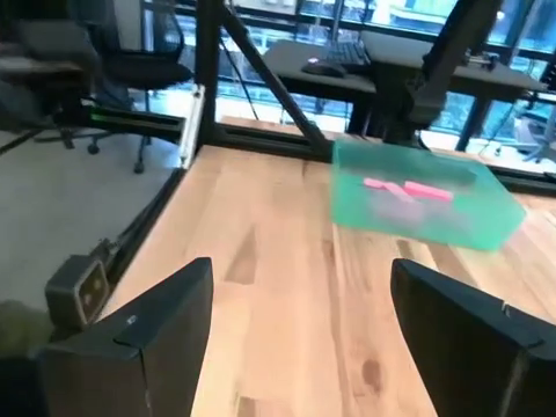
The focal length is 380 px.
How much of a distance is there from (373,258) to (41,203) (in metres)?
1.934

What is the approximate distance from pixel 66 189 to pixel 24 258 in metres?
0.579

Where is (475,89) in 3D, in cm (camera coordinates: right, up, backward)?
(52.4, 31.5, -99.7)

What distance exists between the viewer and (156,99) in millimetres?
2606

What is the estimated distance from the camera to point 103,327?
6.5cm

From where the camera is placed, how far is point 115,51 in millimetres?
2295

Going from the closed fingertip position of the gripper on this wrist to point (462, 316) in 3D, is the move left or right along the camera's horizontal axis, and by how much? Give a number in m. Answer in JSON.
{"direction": "right", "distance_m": 0.027}

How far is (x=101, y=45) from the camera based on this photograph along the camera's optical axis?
220.1cm

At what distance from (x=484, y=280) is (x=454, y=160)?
0.801 ft

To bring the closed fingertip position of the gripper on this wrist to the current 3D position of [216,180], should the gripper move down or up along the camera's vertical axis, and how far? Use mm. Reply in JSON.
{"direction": "up", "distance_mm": 63}

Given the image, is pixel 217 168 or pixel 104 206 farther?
pixel 104 206

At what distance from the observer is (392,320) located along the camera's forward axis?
0.387 metres

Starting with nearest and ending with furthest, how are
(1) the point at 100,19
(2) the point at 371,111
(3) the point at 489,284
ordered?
(3) the point at 489,284 → (2) the point at 371,111 → (1) the point at 100,19

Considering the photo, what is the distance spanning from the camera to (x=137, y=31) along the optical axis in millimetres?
2382

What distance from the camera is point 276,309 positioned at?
0.377m

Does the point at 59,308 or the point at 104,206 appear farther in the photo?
the point at 104,206

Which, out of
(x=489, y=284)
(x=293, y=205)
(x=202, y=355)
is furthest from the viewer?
(x=293, y=205)

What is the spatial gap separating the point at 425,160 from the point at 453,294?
0.606 meters

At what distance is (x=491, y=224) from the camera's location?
1.631ft

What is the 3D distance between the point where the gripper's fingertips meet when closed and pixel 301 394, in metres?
0.233

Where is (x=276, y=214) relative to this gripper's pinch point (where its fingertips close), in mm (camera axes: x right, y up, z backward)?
(-12, 10, -420)

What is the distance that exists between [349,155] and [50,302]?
0.478 m

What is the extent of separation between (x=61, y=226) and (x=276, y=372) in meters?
1.753

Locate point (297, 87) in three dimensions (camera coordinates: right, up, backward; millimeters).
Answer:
(54, 342, -1064)

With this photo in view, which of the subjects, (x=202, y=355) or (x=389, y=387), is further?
(x=389, y=387)

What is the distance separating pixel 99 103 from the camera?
728 millimetres

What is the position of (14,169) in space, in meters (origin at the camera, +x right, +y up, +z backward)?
(-1.506, 0.222, -2.124)
